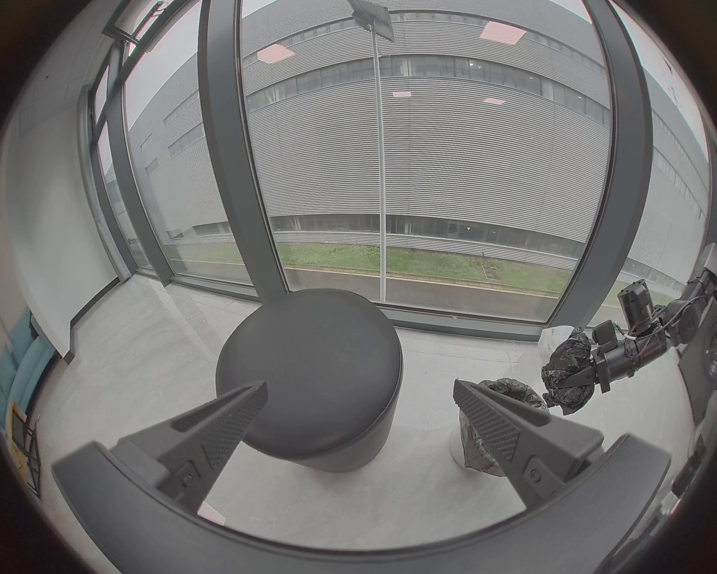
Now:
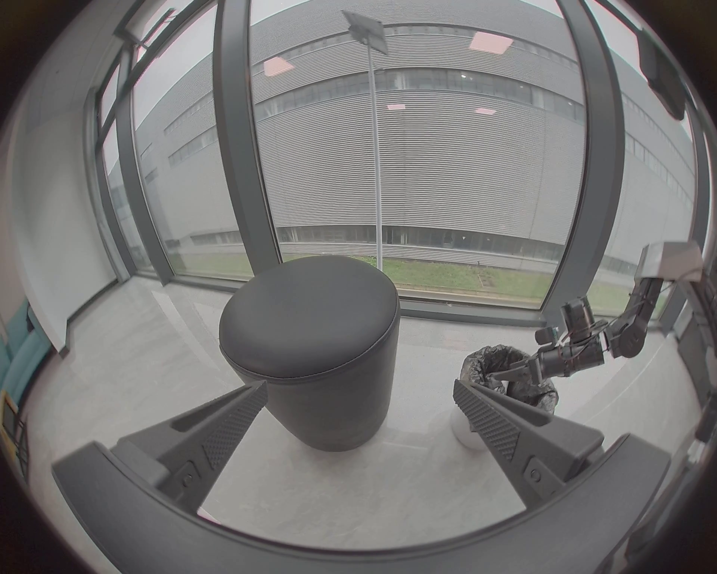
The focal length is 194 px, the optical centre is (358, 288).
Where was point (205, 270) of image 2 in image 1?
[205, 272]
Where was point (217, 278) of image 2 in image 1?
[217, 281]
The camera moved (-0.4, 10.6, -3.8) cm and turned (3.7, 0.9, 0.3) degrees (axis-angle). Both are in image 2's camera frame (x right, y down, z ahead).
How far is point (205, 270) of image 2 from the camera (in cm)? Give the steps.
Match in image 1: (205, 272)
Lens distortion: too large to triangulate
Estimated depth ≈ 127.5 cm
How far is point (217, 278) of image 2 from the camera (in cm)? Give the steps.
Match in image 1: (217, 281)
Lens distortion: too large to triangulate
Estimated depth ≈ 125.3 cm
